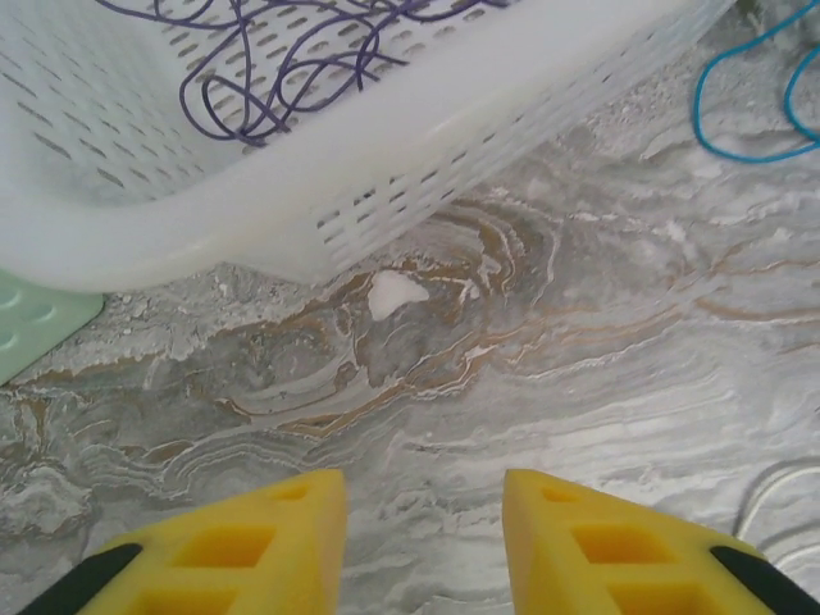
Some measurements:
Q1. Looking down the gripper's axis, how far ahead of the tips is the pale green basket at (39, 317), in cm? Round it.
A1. 8 centimeters

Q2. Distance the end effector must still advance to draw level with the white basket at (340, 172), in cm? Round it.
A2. 1 centimeter

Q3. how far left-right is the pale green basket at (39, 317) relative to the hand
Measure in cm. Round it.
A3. Left 13 centimeters

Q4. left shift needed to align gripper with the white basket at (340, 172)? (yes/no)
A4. Yes

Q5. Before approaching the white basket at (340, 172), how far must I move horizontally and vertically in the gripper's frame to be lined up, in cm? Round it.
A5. Left 1 centimeter / up 6 centimeters

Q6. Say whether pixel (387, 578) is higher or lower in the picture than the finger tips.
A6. Lower

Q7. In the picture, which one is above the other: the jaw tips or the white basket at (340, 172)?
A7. The white basket at (340, 172)

